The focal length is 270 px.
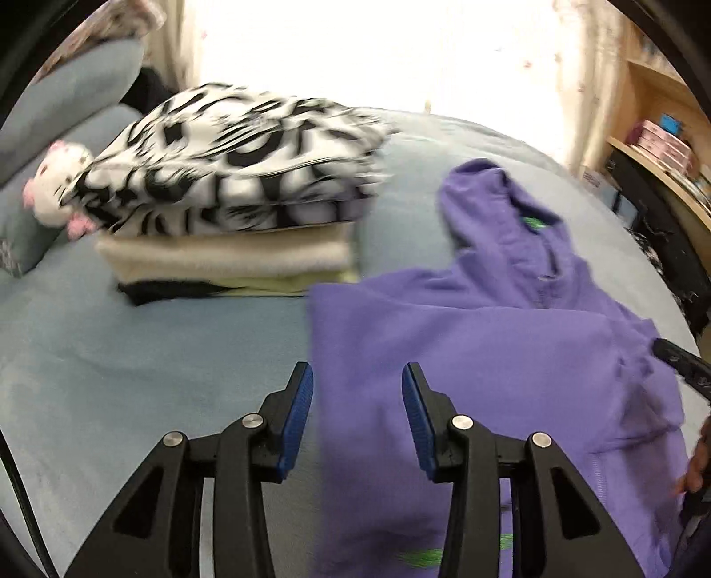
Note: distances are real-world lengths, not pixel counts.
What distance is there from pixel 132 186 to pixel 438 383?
275 millimetres

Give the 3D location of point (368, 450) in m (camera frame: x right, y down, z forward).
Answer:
(0.008, 0.089, 0.147)

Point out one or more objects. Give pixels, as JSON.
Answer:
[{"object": "white plush toy", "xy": [48, 186]}]

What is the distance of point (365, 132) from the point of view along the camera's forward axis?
22.1 centimetres

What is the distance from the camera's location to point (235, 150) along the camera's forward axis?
0.586 feet

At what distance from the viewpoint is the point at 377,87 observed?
2.772ft

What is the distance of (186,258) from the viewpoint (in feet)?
0.695

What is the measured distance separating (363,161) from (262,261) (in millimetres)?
116

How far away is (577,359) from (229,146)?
359mm

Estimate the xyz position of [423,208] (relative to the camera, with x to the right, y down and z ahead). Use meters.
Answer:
(0.096, -0.132, 0.364)

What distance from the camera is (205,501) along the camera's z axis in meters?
0.116

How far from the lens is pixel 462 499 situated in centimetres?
4.3

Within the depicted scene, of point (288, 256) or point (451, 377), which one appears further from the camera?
point (288, 256)

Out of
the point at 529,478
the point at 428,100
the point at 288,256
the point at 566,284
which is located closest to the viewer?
the point at 529,478

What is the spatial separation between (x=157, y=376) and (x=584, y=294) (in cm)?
48.5

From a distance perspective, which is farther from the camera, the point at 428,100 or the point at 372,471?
the point at 428,100

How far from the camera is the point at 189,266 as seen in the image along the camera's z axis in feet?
0.718

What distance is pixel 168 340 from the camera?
0.670 ft
